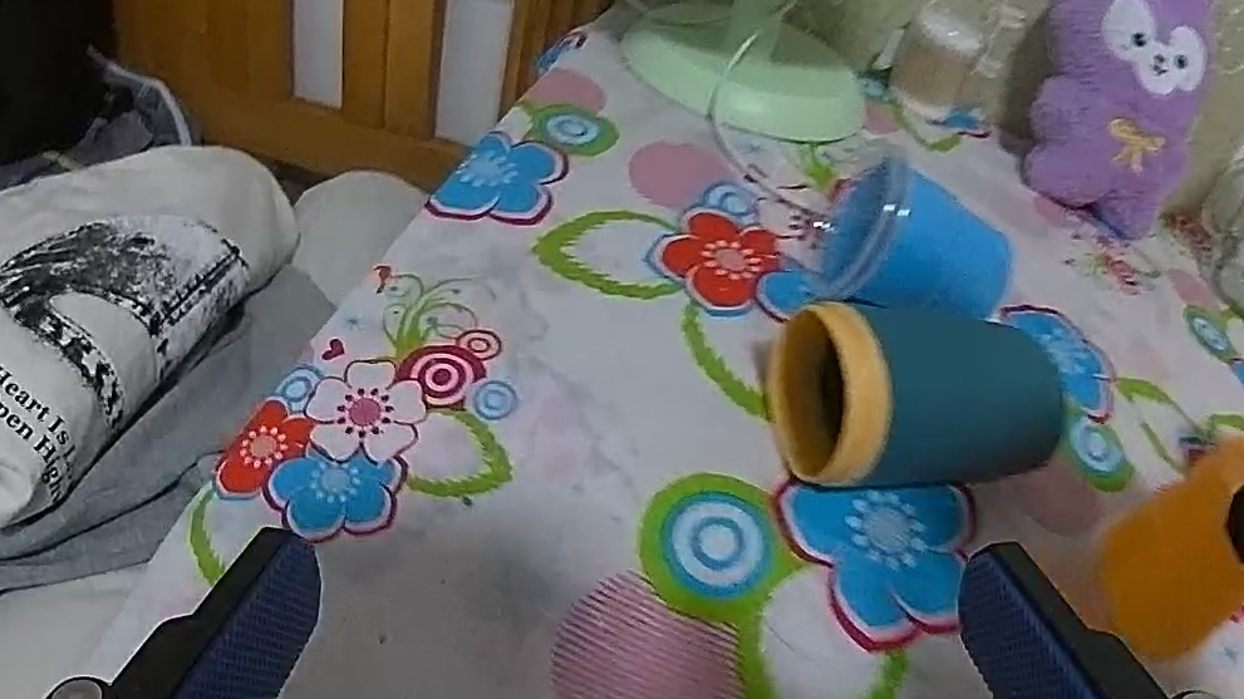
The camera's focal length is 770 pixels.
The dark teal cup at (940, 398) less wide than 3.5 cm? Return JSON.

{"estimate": false}

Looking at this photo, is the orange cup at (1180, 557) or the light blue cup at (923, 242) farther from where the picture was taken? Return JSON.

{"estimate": "light blue cup"}

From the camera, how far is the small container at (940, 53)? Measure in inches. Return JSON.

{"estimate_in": 20.2}

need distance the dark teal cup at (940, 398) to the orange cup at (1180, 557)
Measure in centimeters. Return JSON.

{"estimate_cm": 11.3}

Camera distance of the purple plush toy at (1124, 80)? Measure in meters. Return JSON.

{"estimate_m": 0.444}

